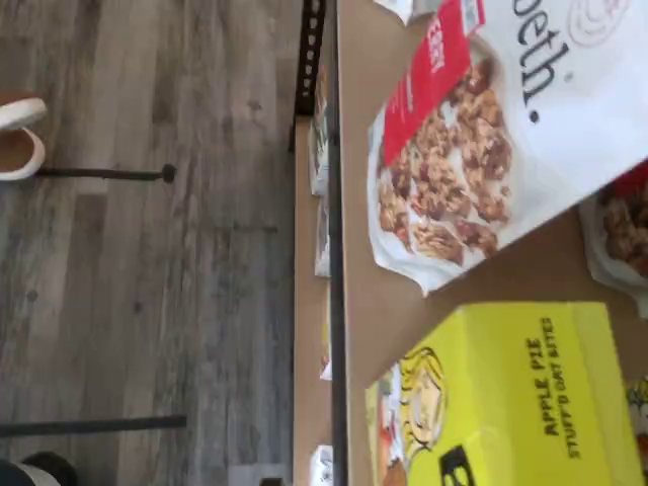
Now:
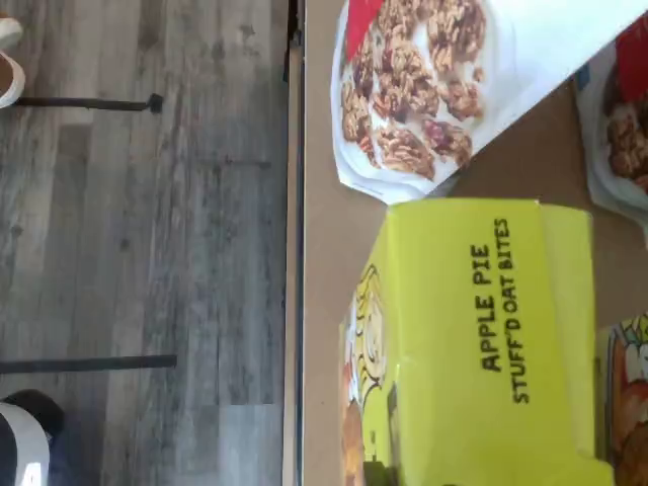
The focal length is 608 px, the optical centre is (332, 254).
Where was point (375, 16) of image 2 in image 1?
[412, 136]
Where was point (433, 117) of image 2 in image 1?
[465, 219]
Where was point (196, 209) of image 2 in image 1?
[206, 272]
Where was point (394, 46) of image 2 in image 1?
[431, 161]
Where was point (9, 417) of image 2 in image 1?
[36, 479]
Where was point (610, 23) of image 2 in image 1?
[611, 167]
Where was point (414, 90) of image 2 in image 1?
[449, 197]
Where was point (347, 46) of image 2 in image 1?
[384, 155]
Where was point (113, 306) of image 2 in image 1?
[126, 368]
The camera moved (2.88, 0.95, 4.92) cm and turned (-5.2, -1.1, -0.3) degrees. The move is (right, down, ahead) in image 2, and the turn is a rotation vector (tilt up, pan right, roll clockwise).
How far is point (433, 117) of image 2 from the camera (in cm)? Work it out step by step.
Match in image 1: (465, 219)
Lens distortion: small
With the camera's turn undone = (465, 219) rotated by (5.2, 1.1, 0.3) degrees = (479, 164)
Parallax in y = 164 − 117 = 47 px
Pixels from centre = 164 − 254 = -90 px
Depth = (focal length × move down − pixels from centre × move ahead) / parallax = (608 × 0.95 − (-90) × 4.92) / 47 = (577.6 − (-442.8)) / 47 = 1020.4 / 47 = 21.7 cm
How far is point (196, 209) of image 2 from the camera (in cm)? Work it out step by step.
Match in image 1: (206, 272)
Lens distortion: small
With the camera's turn undone = (206, 272) rotated by (5.2, 1.1, 0.3) degrees = (218, 216)
Parallax in x = 218 − 196 = 22 px
Pixels from centre = 218 − 332 = -114 px
Depth = (focal length × move right − pixels from centre × move ahead) / parallax = (608 × 2.88 − (-114) × 4.92) / 22 = (1751.04 − (-560.88)) / 22 = 2311.92 / 22 = 105.1 cm
